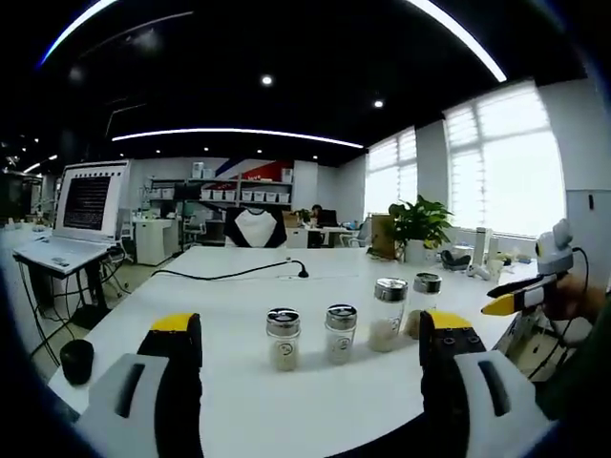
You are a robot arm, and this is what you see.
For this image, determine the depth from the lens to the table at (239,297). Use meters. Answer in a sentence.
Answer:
The distance between the lens and the table at (239,297) is 0.474 metres.
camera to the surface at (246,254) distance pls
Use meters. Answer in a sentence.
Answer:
Looking through the camera, the surface at (246,254) is about 1.008 metres away.
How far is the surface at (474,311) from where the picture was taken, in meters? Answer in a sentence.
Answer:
The surface at (474,311) is at a depth of 0.361 metres.
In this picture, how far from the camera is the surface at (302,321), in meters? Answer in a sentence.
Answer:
The camera is separated from the surface at (302,321) by 0.386 metres.
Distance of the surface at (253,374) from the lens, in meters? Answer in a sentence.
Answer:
The distance from the camera to the surface at (253,374) is 0.212 metres.
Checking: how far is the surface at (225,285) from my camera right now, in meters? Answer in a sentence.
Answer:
The range from the camera to the surface at (225,285) is 0.538 metres.
